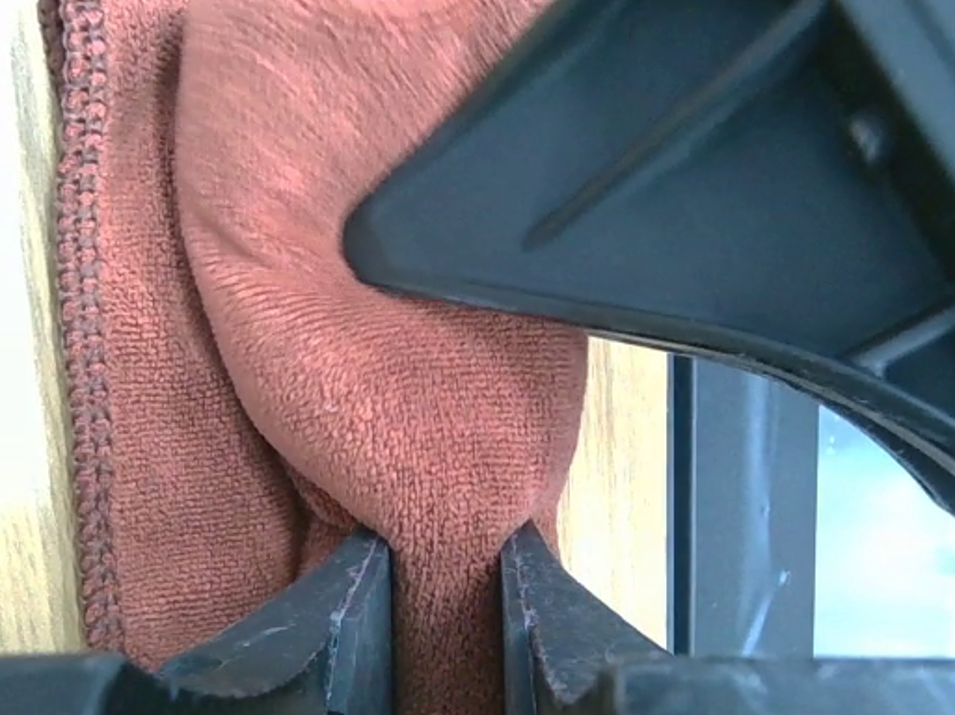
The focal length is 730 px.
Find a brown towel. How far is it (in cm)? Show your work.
Pixel: (269, 404)
Endpoints: (71, 406), (584, 375)
Size in pixels = √((584 − 71)² + (406 − 375)²) = 514 px
Actual size ≈ 9.0 cm
Depth = focal length × actual size / size in pixels = 730 × 9.0 / 514 = 12.8 cm
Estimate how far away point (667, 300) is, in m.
0.11
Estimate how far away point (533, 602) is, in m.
0.10
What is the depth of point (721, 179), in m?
0.10
